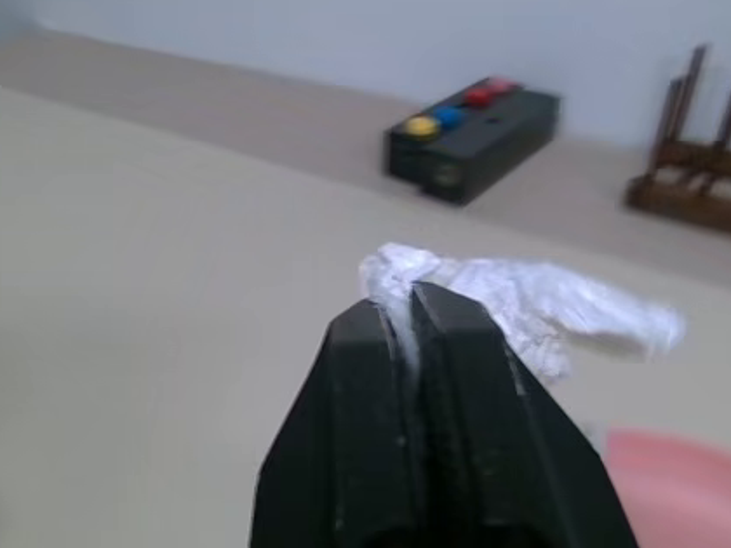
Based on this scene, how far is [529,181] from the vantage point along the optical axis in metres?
0.555

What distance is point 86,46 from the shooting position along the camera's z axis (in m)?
0.800

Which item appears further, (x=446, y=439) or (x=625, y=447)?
(x=625, y=447)

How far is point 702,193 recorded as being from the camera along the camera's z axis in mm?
500

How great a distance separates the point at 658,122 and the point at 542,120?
10.0cm

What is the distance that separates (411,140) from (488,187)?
0.230 feet

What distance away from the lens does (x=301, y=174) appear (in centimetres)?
53.7

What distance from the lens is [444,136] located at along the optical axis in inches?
20.70

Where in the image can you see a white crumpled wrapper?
(545, 300)

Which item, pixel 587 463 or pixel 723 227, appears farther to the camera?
pixel 723 227

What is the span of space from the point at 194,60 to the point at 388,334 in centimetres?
75.9

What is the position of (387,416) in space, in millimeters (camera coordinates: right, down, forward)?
(2, 13, 65)

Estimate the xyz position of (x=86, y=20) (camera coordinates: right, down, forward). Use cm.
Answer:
(-35.2, -32.1, 85.2)

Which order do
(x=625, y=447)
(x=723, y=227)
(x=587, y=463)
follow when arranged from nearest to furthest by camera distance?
(x=587, y=463)
(x=625, y=447)
(x=723, y=227)

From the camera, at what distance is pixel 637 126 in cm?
60.7

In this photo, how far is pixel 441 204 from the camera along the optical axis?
513 millimetres

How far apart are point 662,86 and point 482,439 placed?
0.592m

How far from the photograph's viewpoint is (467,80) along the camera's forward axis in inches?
25.96
